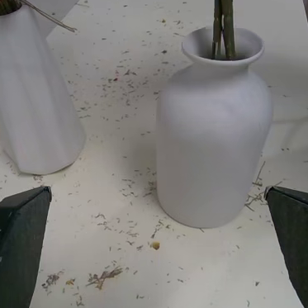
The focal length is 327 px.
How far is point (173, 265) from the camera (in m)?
0.219
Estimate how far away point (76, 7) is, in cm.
57.0
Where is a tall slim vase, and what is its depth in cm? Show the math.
Pixel: (26, 99)
Opposite edges: (8, 14), (53, 171)
Span in pixels = sqrt((53 - 8)**2 + (171 - 14)**2) = 163 px
Real span ~ 12.6 cm
Depth = focal length * real span / span in pixels = 327 * 12.6 / 163 = 25.3 cm
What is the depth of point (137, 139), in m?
0.309
